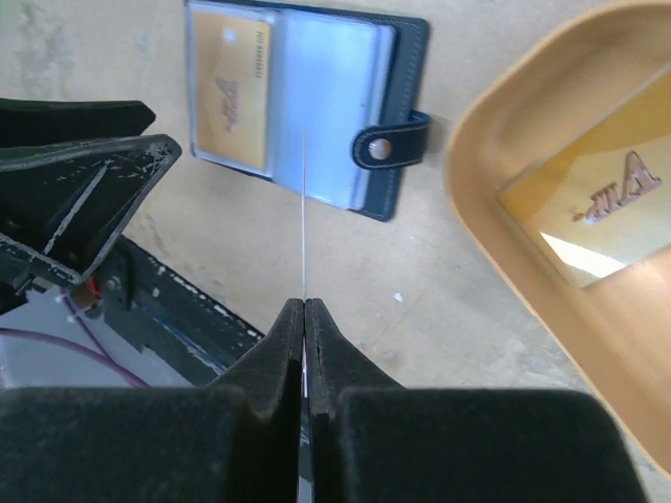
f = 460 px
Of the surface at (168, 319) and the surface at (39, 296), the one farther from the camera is the surface at (39, 296).
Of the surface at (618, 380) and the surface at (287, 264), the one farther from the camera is the surface at (287, 264).
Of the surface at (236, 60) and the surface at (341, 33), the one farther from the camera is the surface at (236, 60).
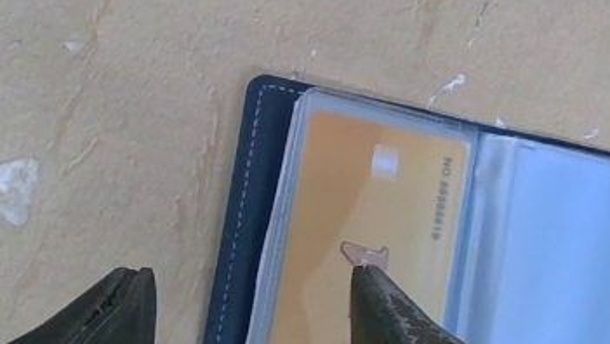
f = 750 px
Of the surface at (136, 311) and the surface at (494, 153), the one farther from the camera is the surface at (494, 153).
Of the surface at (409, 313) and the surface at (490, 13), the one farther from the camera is the surface at (490, 13).
